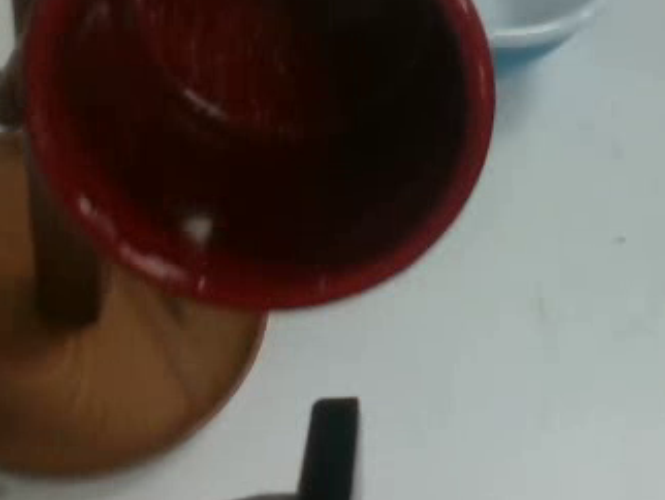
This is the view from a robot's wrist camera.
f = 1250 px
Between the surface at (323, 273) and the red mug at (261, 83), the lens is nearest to the surface at (323, 273).
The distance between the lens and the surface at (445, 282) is 53.1 cm.
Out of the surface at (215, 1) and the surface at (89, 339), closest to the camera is the surface at (215, 1).
